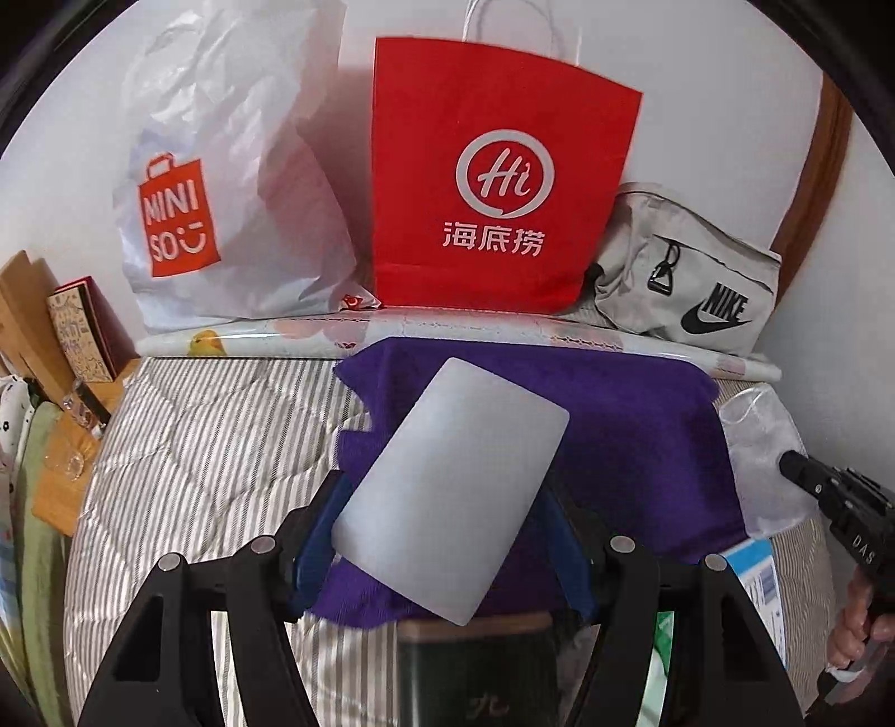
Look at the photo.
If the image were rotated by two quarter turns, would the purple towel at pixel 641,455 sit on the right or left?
left

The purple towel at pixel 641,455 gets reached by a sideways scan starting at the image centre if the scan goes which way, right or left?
right

